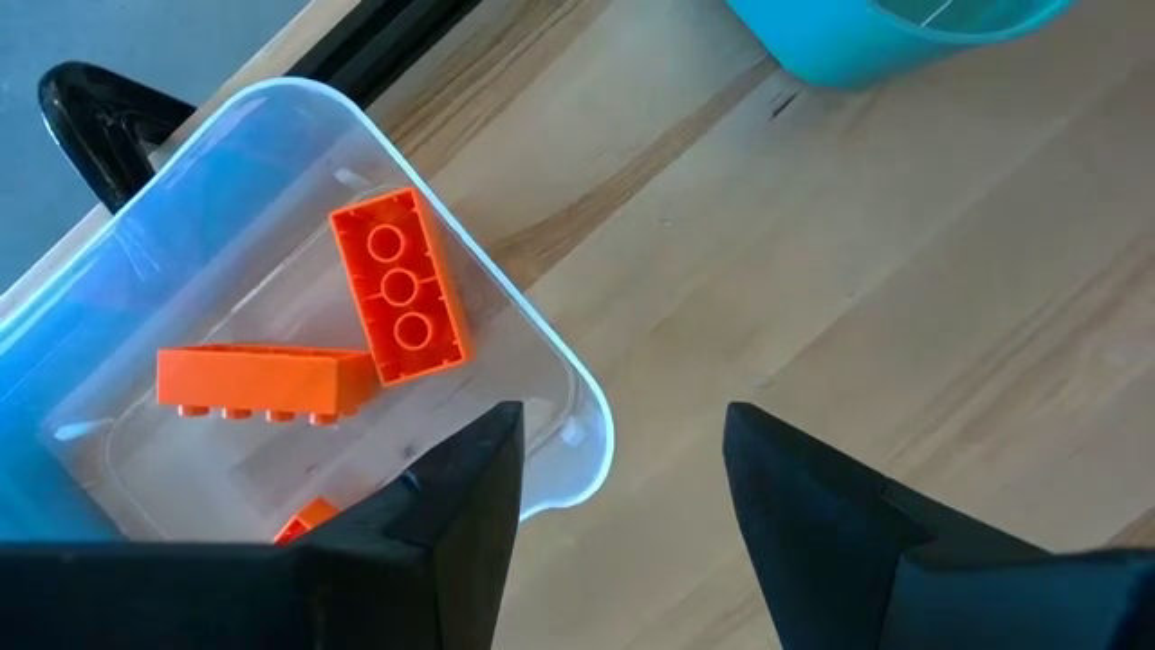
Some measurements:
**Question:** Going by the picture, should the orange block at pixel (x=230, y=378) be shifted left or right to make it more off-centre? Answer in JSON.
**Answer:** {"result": "left"}

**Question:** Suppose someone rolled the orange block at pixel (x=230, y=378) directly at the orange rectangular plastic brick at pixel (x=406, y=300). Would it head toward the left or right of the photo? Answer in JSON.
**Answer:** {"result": "right"}

